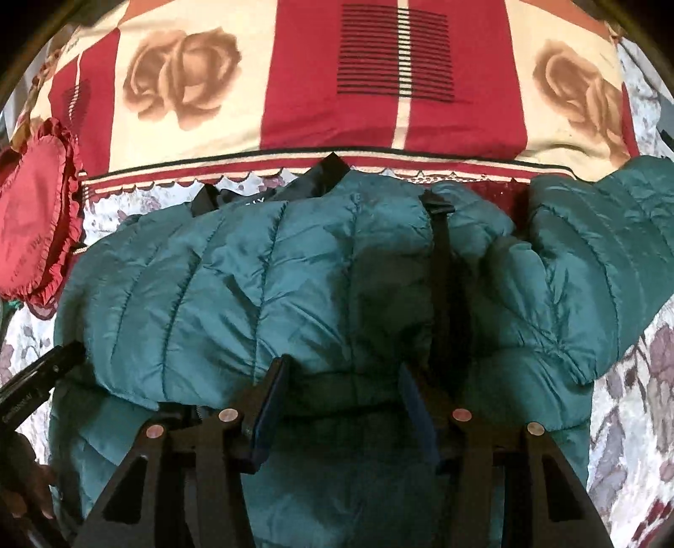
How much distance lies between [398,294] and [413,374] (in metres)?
0.04

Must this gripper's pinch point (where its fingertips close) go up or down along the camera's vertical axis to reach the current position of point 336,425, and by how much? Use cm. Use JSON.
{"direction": "down", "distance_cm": 2.0}

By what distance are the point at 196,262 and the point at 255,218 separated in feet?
0.15

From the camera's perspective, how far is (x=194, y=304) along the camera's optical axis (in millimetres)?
121

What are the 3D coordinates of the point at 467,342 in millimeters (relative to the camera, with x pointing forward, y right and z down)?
(106, 58, 20)

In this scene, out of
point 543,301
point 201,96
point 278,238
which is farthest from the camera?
point 201,96

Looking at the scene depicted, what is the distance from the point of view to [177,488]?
4.8 cm

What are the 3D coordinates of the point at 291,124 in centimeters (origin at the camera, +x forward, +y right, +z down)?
(21.6, -4.9, -17.5)

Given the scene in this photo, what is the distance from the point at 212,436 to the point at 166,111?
35.9cm

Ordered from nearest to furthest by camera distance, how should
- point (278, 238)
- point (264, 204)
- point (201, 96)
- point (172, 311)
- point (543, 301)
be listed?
1. point (543, 301)
2. point (172, 311)
3. point (278, 238)
4. point (264, 204)
5. point (201, 96)

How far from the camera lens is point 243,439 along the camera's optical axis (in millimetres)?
66

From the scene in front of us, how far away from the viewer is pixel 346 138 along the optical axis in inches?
8.76

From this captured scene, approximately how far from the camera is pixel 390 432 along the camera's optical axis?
0.329 feet

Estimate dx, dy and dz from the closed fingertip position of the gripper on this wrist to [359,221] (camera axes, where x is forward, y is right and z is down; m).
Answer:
(0.010, 0.010, -0.079)

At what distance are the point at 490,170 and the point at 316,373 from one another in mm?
267

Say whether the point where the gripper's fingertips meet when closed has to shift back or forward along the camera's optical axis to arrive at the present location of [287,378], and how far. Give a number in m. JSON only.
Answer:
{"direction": "back", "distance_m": 0.024}

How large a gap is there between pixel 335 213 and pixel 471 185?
18.1 centimetres

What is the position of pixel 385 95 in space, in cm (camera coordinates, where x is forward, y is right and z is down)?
(19.4, 4.5, -19.8)

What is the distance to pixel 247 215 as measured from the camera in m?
0.16

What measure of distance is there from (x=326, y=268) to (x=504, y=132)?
0.813ft

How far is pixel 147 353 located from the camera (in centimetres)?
10.9

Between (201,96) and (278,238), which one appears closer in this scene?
(278,238)

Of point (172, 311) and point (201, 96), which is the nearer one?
point (172, 311)

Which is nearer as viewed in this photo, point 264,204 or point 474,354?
point 474,354

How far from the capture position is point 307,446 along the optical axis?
10.2 centimetres

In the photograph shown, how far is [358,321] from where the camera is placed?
0.12 metres

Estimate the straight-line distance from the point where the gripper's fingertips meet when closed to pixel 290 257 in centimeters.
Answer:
6.4
